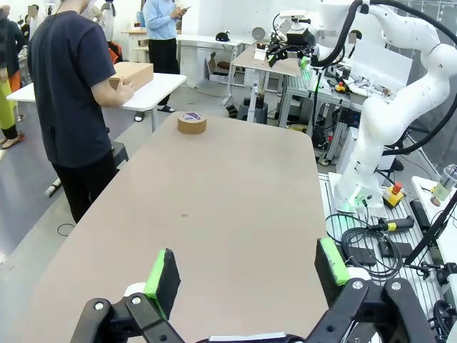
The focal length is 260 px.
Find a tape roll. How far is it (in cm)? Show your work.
Location: (191, 123)
Endpoints: (177, 123), (206, 123)
Apparent size = 206 - 177 = 29 px
Physical size ~ 10.8 cm
Distance from the camera = focal length * physical size / apparent size = 260 * 10.8 / 29 = 96.8 cm
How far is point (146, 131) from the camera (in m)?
2.692
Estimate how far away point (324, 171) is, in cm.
263.2
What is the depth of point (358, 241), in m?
0.773
